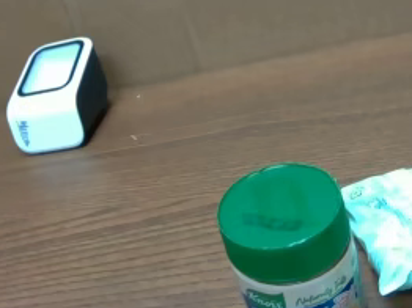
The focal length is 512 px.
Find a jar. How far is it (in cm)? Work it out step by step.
Pixel: (289, 265)
Edges: (238, 278), (354, 243)
Apparent span = √((354 − 238)² + (278 − 243)²) = 121 px
Actual span ≈ 6.1 cm
Depth = focal length × actual span / apparent span = 512 × 6.1 / 121 = 25.8 cm
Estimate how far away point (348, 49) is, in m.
0.59
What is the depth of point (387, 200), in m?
0.33
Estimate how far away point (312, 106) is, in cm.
50.4
